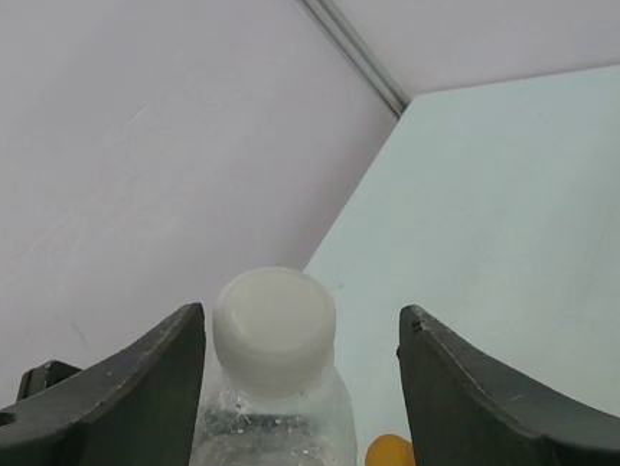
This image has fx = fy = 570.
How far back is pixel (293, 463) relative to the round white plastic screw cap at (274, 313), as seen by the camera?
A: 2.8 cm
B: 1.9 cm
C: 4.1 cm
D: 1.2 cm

C: 4.1 cm

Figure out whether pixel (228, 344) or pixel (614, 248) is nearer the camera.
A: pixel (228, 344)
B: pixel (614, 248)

A: pixel (228, 344)

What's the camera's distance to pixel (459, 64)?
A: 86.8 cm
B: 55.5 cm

A: 86.8 cm

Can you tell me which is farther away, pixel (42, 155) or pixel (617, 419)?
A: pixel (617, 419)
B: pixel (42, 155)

B: pixel (42, 155)

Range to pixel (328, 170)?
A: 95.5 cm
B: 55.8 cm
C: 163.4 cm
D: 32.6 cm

A: 95.5 cm

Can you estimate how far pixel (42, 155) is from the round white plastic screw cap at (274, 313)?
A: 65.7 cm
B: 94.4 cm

A: 65.7 cm

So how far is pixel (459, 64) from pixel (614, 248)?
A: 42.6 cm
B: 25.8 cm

A: 42.6 cm

